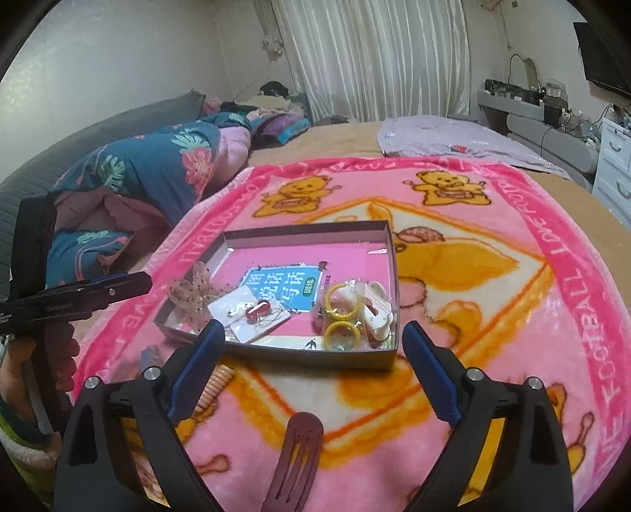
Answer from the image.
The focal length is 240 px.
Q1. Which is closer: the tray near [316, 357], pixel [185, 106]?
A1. The tray near [316, 357] is the nearer one.

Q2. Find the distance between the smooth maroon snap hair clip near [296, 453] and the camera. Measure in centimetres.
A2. Depth: 15.3cm.

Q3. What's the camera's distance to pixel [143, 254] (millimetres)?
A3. The depth is 574mm.

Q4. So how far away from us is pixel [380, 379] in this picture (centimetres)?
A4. I'd estimate 20.7cm.

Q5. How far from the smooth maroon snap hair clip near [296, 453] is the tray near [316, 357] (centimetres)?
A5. They're about 9.4cm apart.

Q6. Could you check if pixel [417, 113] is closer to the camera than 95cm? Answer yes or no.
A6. No.

